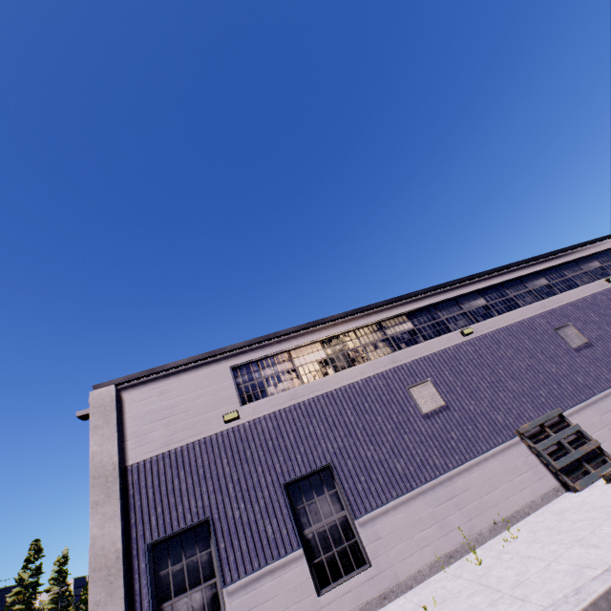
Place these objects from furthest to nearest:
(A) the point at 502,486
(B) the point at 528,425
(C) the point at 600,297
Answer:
(C) the point at 600,297 → (B) the point at 528,425 → (A) the point at 502,486

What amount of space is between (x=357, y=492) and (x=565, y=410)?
7883 mm

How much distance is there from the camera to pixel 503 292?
45.7 ft

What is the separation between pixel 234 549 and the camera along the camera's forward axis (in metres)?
7.59

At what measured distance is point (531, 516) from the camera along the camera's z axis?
27.4ft

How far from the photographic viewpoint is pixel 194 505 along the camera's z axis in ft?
26.5

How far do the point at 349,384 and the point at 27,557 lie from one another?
81.1m

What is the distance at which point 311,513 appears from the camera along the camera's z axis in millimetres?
8289

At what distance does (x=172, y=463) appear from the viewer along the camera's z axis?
28.2ft

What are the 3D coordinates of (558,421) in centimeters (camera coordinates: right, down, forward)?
(841, 385, 1014)

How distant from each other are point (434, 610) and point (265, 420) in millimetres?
5688

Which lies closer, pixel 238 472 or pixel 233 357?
pixel 238 472

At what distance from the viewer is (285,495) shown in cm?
831

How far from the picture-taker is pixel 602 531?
18.6ft

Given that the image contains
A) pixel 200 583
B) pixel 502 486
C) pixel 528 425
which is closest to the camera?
pixel 200 583

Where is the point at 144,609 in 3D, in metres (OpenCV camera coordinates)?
(-3.60, 6.80, 6.84)

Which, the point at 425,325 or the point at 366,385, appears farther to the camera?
the point at 425,325

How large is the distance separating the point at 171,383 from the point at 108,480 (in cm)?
295

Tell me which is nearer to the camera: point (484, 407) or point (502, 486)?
point (502, 486)

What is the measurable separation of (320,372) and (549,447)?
762 centimetres

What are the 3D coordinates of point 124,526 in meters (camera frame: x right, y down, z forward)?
(-4.55, 5.56, 7.69)

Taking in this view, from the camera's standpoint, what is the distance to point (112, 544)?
24.0ft

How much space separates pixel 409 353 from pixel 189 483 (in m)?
8.26
